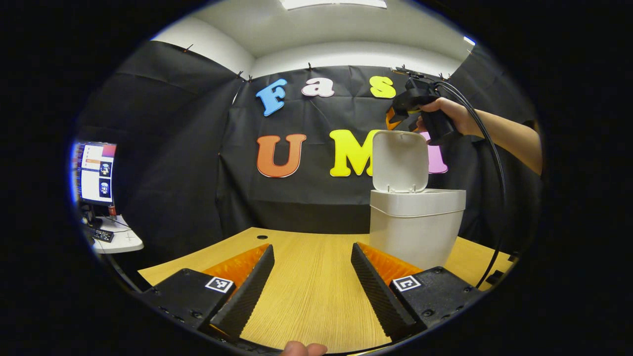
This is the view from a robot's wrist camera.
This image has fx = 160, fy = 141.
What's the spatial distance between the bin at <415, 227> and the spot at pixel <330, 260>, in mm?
I get 345 mm.
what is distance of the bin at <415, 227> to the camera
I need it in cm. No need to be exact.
Looks like 22 cm.
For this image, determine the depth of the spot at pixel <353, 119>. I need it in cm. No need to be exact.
I'd estimate 84 cm.
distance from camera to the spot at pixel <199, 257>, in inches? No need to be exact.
Roughly 14 in from the viewpoint.
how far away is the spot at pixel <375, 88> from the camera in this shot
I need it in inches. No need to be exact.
Looks like 33 in.
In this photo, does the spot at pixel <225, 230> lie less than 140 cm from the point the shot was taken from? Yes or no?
yes
